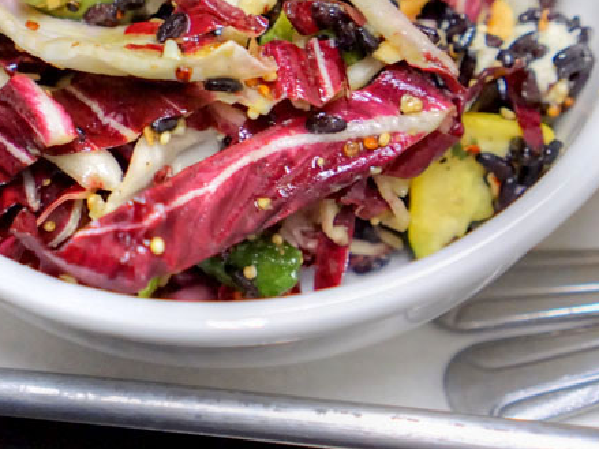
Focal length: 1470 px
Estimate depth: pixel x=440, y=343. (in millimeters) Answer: It's roughly 298 mm from the lens.
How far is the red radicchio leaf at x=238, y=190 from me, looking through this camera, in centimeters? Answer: 26.4 cm or so.
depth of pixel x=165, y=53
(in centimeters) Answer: Roughly 26.5 cm.
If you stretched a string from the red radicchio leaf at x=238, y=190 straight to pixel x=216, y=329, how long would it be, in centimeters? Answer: About 2.6 cm.
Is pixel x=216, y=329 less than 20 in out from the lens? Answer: yes
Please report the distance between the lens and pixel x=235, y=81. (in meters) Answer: Roughly 0.267 m from the viewpoint.
